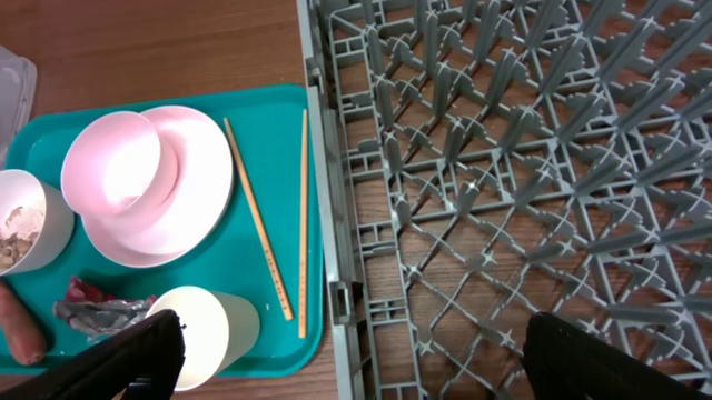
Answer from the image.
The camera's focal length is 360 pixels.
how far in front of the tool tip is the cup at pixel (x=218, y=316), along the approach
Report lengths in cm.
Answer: 14.2
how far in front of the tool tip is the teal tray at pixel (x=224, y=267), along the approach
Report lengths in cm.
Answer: 24.0
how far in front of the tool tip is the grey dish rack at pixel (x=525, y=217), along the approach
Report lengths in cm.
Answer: 22.5
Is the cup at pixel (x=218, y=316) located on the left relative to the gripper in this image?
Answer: yes
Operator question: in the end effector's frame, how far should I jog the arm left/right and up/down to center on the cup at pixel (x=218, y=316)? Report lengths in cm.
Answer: left by 10.4; down by 12.7
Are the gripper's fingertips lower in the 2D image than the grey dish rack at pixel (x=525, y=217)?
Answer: yes
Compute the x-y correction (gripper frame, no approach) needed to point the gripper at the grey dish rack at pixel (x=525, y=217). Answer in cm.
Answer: right by 15.8; down by 8.3
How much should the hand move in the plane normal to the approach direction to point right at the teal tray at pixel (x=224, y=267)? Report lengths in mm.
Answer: left by 136; down by 151
